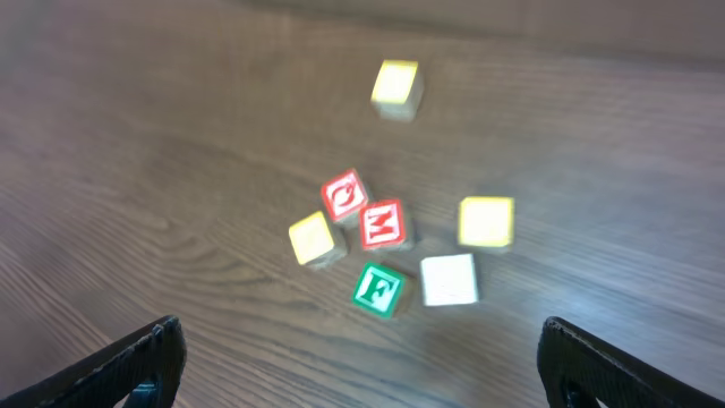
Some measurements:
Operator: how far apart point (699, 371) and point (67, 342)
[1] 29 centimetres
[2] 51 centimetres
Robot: [2] 51 centimetres
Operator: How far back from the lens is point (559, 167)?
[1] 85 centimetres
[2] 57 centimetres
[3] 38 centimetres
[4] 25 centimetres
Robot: [4] 25 centimetres
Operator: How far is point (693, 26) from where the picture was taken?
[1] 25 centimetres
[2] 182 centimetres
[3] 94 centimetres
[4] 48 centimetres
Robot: [1] 25 centimetres
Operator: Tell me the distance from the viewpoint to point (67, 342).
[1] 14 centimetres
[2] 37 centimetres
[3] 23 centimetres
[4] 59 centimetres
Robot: [2] 37 centimetres
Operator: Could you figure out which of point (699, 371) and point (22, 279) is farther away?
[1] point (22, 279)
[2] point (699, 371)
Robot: [1] point (22, 279)
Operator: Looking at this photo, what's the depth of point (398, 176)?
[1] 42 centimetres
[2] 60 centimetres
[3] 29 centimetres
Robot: [3] 29 centimetres
